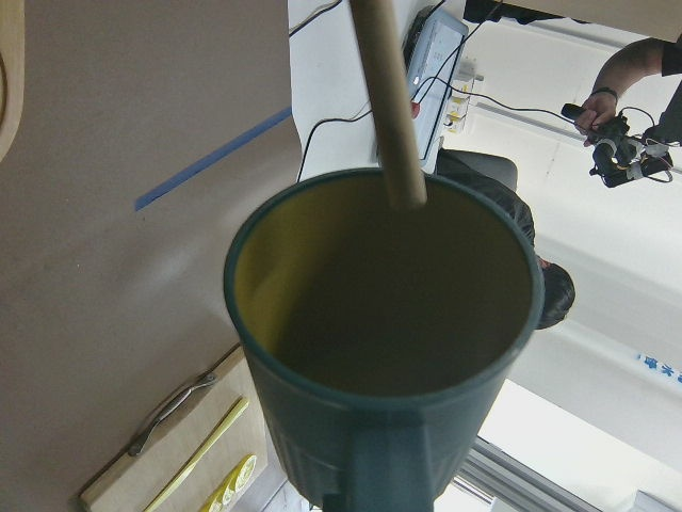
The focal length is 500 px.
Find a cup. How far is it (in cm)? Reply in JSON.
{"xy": [385, 320], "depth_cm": 16.7}
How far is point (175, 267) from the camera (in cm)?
45.3
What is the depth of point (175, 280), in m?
0.461
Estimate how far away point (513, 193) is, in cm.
147.6
